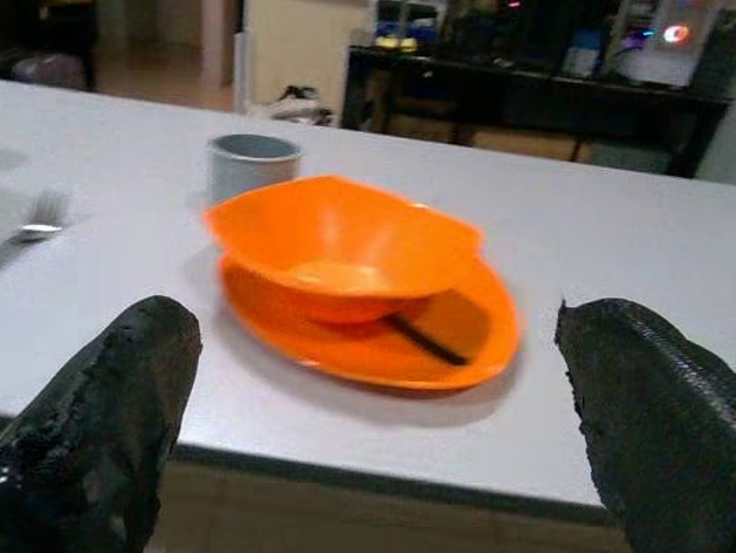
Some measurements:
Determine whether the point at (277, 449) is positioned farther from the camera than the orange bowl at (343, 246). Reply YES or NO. NO
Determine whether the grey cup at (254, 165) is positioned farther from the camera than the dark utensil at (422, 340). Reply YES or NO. YES
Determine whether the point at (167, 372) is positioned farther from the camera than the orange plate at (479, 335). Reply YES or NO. NO
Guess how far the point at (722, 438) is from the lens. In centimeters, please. Roughly 6.5 cm from the viewpoint.
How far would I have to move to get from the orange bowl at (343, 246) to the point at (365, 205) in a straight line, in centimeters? Around 3.7 cm, point to point.
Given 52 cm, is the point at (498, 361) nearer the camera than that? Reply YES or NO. YES
